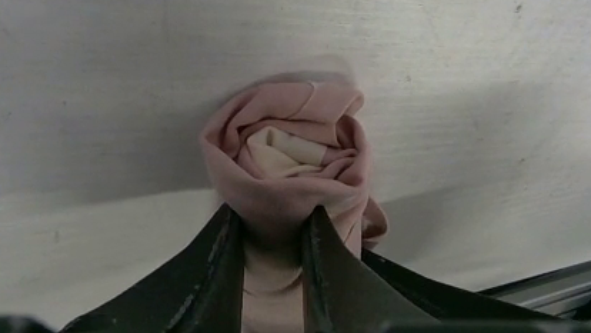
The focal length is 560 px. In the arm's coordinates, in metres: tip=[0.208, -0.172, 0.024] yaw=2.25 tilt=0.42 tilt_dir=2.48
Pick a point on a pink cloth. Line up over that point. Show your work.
Pink cloth: pixel (329, 177)
Going straight down, the gripper lands at: (276, 212)
Error right in the image: about 0.013 m
Error up in the image: about 0.014 m
Image right, in the arm's axes = (cos(yaw), sin(yaw)) = (cos(2.25), sin(2.25)) = (-0.628, 0.778)
Image up, in the arm's axes = (-sin(yaw), cos(yaw)) = (-0.778, -0.628)
Move = error right * image right + error up * image up = 0.013 * (-0.628, 0.778) + 0.014 * (-0.778, -0.628) = (-0.019, 0.001) m
Target = tip + move = (0.208, -0.172) + (-0.019, 0.001) = (0.189, -0.171) m
Length of the move = sqrt((-0.019)^2 + 0.001^2) = 0.019 m
Lined up before the move (within 0.02 m)? 0.019 < 0.02, so yes
